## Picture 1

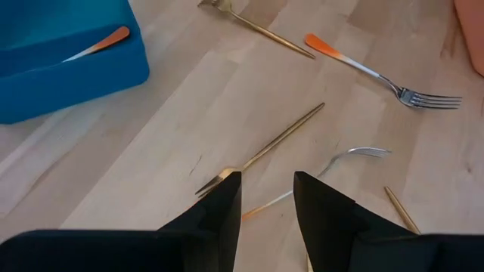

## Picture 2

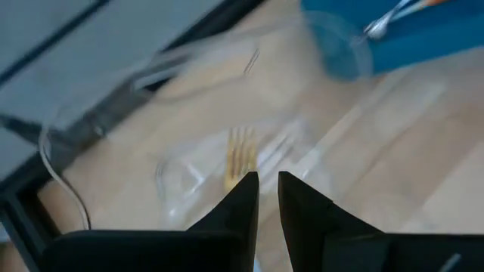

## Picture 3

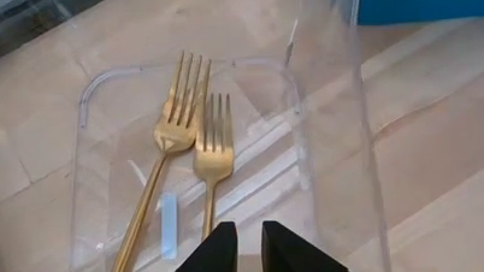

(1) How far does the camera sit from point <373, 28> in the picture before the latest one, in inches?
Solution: Relative to the camera, point <373, 28> in the picture before the latest one sits at a depth of 8.3 inches.
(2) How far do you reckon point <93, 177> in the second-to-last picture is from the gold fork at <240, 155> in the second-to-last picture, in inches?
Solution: The 3D distance between point <93, 177> in the second-to-last picture and the gold fork at <240, 155> in the second-to-last picture comes to 5.4 inches.
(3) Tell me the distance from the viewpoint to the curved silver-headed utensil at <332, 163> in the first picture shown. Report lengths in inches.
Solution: The curved silver-headed utensil at <332, 163> in the first picture shown sits 10.6 inches from the camera.
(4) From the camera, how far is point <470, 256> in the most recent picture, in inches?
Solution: Seen from the camera, point <470, 256> in the most recent picture lies at a depth of 8.8 inches.
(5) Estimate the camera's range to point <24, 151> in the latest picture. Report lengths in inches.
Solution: The camera sees point <24, 151> in the latest picture at a depth of 9.6 inches.
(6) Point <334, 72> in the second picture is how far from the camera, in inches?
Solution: The depth of point <334, 72> in the second picture is 8.9 inches.
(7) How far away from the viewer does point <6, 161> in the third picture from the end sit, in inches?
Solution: The depth of point <6, 161> in the third picture from the end is 9.6 inches.
